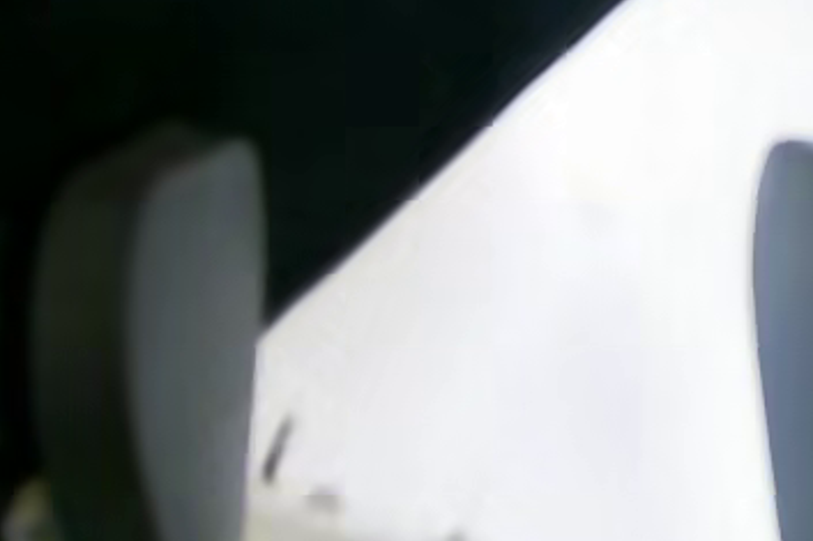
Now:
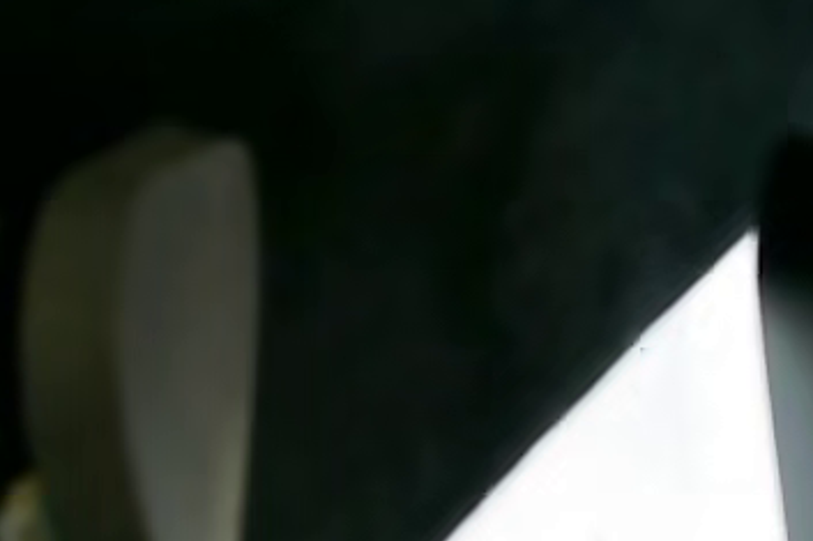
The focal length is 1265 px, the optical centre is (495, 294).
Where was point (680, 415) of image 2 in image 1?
[661, 69]
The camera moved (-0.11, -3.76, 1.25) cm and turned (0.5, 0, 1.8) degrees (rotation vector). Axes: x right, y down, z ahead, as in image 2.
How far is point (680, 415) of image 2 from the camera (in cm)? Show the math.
In image 1: (661, 69)
Lens distortion: small
Corrected for the turn = (661, 69) rotated by (-0.5, 0, -1.8) degrees = (654, 75)
Shift in y = 75 - 415 = -340 px
Pixels from centre = 75 - 294 = -219 px
Depth = (focal length * move down - pixels from centre * move ahead) / shift = (1265 * (-3.76) - (-219) * 1.25) / (-340) = (-4756.4 - (-273.75)) / (-340) = -4482.65 / (-340) = 13.2 cm
